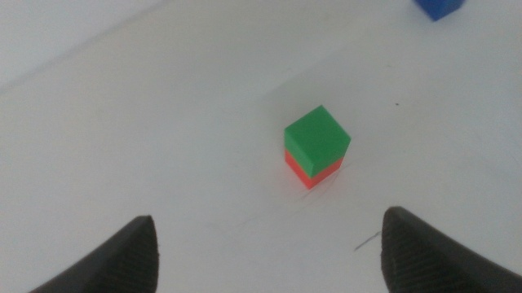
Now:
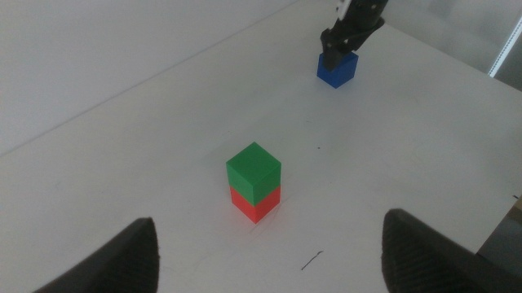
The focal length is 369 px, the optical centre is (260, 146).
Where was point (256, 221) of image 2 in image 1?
[310, 187]
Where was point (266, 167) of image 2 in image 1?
[332, 142]
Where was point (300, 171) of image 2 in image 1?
[369, 131]
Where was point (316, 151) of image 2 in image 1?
[393, 108]
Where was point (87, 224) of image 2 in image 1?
[130, 162]
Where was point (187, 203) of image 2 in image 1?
[235, 154]
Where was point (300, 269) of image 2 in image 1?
[353, 251]
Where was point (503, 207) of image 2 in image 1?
out of view
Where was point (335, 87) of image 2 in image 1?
[434, 19]
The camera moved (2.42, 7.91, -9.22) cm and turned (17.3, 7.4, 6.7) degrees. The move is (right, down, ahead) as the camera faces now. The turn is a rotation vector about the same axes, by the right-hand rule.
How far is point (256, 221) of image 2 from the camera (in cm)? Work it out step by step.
Match in image 1: (310, 187)
Lens distortion: small
Without the rotation = (310, 187) rotated by (-17.3, -7.4, -6.7) degrees = (276, 302)
Disparity in y = 302 - 221 = 81 px
Pixels from centre = 302 - 146 = 156 px
Depth = (focal length · move down - pixels from centre · move ahead) / disparity = (369 · 7.91 - 156 · (-9.22)) / 81 = (2918.79 - (-1438.32)) / 81 = 4357.11 / 81 = 53.8 cm
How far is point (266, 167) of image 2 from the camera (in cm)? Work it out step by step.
Match in image 1: (332, 142)
Lens distortion: small
Without the rotation = (332, 142) rotated by (-17.3, -7.4, -6.7) degrees = (291, 250)
Disparity in y = 250 - 167 = 83 px
Pixels from centre = 250 - 146 = 104 px
Depth = (focal length · move down - pixels from centre · move ahead) / disparity = (369 · 7.91 - 104 · (-9.22)) / 83 = (2918.79 - (-958.88)) / 83 = 3877.67 / 83 = 46.7 cm
